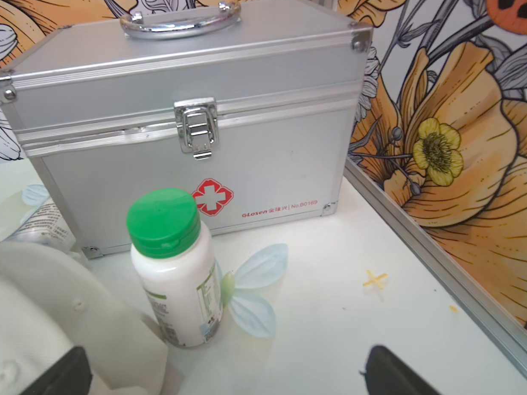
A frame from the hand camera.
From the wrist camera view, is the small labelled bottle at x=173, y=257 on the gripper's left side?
yes
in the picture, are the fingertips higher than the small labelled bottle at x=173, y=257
no
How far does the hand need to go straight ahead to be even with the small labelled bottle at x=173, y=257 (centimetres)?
6.5
